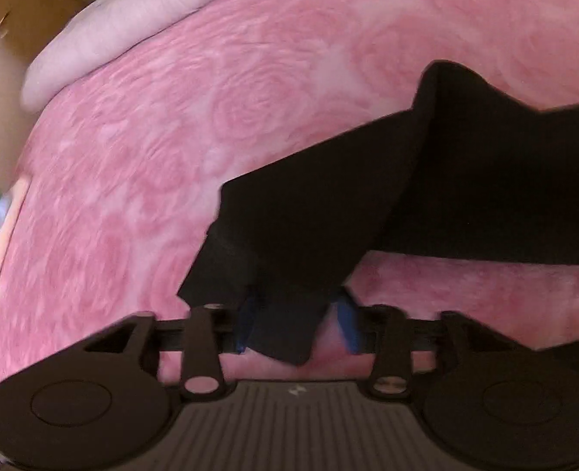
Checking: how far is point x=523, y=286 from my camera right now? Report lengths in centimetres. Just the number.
13.0
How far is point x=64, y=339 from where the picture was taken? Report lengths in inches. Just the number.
9.7
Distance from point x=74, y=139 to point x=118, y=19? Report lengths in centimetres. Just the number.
26.9
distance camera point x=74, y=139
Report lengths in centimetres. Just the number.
44.8
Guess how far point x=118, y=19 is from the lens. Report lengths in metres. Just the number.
0.479
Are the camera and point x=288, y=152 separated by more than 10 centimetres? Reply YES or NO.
YES
